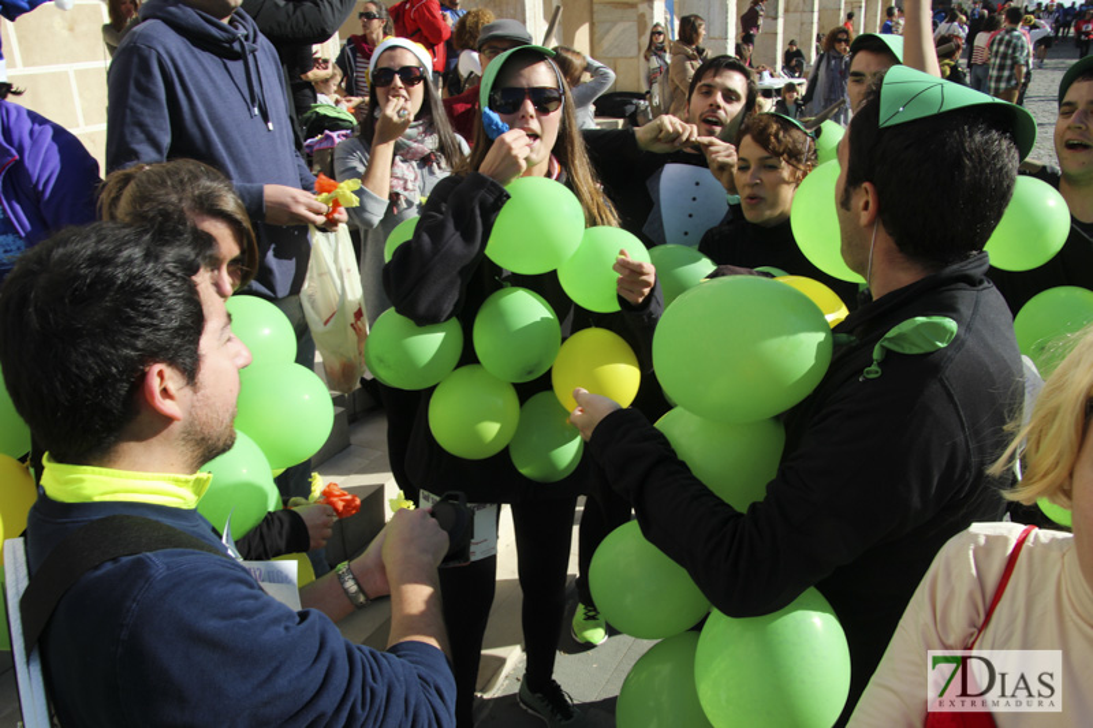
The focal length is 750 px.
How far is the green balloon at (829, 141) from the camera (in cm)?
258.0
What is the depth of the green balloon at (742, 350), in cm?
128.6
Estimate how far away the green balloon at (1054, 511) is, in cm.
171.2
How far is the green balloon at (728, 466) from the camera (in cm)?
137.9
